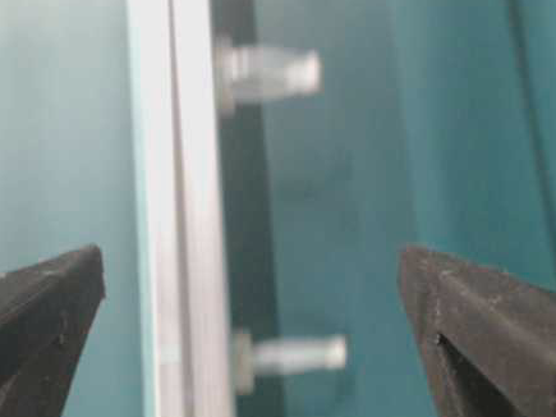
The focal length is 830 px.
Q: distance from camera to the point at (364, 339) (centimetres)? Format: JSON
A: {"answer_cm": 37.1}
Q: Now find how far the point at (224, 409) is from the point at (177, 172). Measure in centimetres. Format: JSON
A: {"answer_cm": 9.7}
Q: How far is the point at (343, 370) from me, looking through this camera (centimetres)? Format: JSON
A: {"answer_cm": 36.7}
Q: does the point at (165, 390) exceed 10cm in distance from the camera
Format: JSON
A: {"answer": true}
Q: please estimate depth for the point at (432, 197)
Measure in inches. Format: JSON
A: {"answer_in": 15.4}
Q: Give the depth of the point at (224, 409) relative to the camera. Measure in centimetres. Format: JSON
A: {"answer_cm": 31.4}
